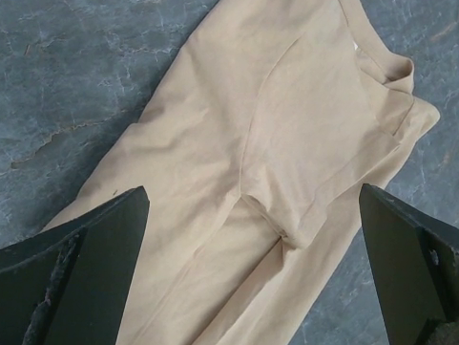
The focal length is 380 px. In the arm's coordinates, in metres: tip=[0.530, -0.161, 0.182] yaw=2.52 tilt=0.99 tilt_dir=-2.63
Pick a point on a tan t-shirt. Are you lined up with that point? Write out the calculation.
Tan t-shirt: pixel (283, 107)
Spot straight below the gripper: (145, 170)
Error right in the image ~ 0.136 m
Error up in the image ~ 0.053 m
Image right, in the arm's axes = (cos(yaw), sin(yaw)) = (cos(2.52), sin(2.52)) = (-0.813, 0.582)
Image up, in the arm's axes = (-sin(yaw), cos(yaw)) = (-0.582, -0.813)
Move = error right * image right + error up * image up = 0.136 * (-0.813, 0.582) + 0.053 * (-0.582, -0.813) = (-0.141, 0.036) m
New position = tip + move = (0.530, -0.161) + (-0.141, 0.036) = (0.389, -0.125) m
Distance to move = sqrt((-0.141)**2 + 0.036**2) = 0.146 m
Lined up (within 0.02 m)? 0.146 >= 0.02, so no
